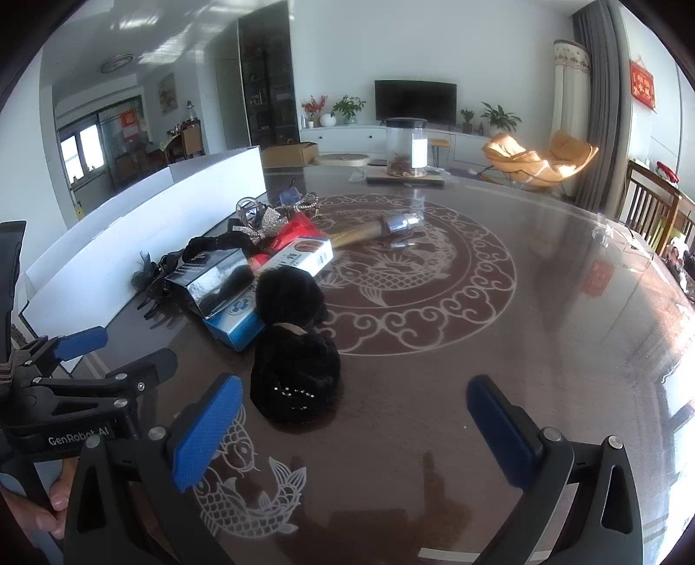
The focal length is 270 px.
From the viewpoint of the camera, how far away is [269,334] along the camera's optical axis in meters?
0.175

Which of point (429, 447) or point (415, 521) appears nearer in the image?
point (415, 521)

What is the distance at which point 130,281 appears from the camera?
0.851 feet

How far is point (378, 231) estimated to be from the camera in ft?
1.041

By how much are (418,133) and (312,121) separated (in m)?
2.971

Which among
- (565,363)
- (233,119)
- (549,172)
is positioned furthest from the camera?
(233,119)

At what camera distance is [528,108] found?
1754mm

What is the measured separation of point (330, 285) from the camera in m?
0.260

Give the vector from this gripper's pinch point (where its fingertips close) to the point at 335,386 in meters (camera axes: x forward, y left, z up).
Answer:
(0.037, 0.011, -0.020)

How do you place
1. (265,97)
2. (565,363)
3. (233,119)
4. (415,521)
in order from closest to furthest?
(415,521)
(565,363)
(265,97)
(233,119)

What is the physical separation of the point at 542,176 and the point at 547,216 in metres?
1.502

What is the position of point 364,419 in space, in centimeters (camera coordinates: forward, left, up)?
(15.9, -0.8, -7.7)

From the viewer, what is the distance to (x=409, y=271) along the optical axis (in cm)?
27.2

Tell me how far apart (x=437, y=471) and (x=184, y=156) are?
4.755m

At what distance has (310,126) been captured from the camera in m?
2.724

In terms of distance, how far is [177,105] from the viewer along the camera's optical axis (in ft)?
9.888

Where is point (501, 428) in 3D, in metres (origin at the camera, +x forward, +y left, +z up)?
(0.073, -0.051, -0.044)

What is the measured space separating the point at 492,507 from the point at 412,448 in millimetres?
66

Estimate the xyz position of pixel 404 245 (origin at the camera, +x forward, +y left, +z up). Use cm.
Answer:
(31.2, -6.3, 6.4)

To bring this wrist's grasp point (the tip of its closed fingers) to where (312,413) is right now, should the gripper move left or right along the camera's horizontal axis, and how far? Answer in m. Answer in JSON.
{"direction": "left", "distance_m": 0.025}

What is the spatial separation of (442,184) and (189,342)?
0.512 metres

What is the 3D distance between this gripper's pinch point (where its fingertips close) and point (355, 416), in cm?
5.0

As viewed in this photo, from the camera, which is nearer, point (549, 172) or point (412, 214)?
point (412, 214)

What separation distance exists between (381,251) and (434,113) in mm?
2827

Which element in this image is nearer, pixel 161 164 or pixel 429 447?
pixel 429 447

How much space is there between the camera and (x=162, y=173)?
496 millimetres

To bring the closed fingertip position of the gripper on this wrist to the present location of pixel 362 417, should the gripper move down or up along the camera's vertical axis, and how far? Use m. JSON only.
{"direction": "down", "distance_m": 0.039}
